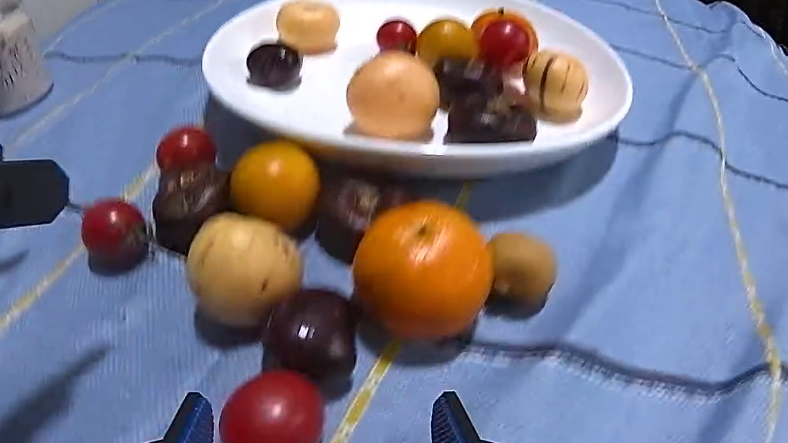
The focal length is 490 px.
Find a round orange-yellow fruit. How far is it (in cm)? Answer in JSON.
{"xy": [424, 263], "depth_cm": 14.6}
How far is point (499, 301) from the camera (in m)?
0.177
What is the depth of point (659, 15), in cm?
40.0
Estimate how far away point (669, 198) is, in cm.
19.8
